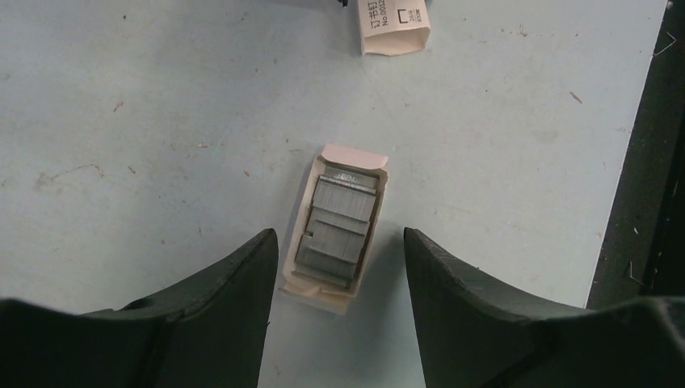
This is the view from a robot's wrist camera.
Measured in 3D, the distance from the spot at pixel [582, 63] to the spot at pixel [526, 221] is 8 cm.
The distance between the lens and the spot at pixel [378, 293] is 15 cm.
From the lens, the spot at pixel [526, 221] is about 15 cm away.
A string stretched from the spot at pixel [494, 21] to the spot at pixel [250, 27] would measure 12 cm.
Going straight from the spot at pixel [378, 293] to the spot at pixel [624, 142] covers 13 cm.
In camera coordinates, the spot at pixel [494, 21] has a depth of 17 cm.
